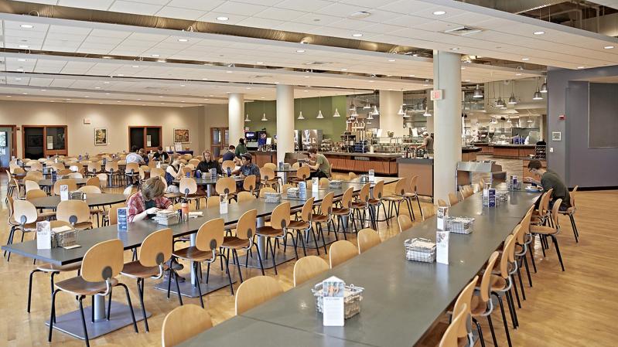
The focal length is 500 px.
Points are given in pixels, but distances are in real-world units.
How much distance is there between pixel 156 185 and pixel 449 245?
3.05 meters

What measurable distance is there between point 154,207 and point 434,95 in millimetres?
6786

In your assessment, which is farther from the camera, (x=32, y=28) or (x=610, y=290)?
(x=32, y=28)

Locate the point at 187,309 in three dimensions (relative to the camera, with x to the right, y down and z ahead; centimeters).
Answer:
(-60, 68, 250)

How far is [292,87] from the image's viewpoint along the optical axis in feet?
53.4

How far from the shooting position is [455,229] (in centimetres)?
465

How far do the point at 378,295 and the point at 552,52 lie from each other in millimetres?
8489

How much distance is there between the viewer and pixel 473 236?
4499mm

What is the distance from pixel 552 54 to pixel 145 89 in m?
12.0

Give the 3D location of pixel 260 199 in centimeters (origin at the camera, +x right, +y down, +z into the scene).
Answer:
(-67, 35, 687)

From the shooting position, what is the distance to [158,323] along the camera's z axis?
14.7ft

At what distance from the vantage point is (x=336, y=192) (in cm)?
768

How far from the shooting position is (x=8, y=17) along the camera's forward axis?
6.37 m

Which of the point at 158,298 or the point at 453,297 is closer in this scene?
the point at 453,297

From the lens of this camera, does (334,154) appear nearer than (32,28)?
No

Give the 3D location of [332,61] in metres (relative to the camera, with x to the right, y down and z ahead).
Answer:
(0.50, -2.42, 10.80)

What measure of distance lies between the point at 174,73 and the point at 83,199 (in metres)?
6.42

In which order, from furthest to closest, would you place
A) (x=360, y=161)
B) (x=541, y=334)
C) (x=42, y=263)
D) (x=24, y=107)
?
(x=24, y=107) → (x=360, y=161) → (x=42, y=263) → (x=541, y=334)

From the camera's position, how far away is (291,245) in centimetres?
738

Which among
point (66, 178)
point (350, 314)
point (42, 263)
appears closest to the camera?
point (350, 314)

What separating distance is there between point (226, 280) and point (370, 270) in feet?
8.76

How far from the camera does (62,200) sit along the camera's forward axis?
257 inches

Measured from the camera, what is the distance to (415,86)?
17.0m
